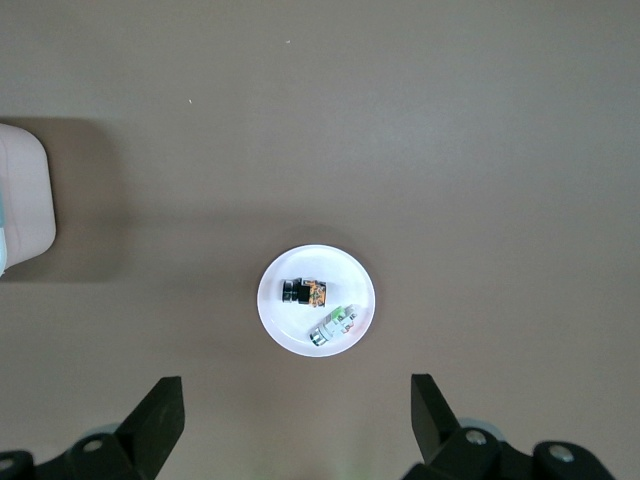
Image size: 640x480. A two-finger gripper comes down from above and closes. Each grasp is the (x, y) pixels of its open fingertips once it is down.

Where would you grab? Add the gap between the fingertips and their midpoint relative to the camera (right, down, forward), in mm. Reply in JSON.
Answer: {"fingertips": [[303, 306], [305, 273]], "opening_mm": 55, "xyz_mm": [-29, 76, 612]}

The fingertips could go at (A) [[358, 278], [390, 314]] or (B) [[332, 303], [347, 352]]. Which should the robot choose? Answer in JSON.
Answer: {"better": "B", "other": "finger_hits_object"}

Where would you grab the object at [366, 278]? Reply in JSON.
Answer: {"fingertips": [[335, 303], [337, 355]]}

